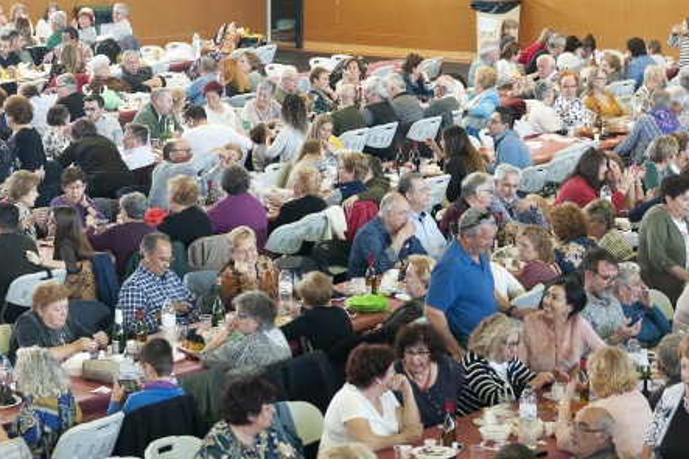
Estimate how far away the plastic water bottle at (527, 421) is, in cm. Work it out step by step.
Edge pixels: (528, 386), (528, 447)
Actual span ≈ 29.6 cm
Span in the image = 447 − 386 = 61 px
Focal length ≈ 1720 px
Depth = focal length × actual span / span in the image = 1720 × 29.6 / 61 = 834.6 cm
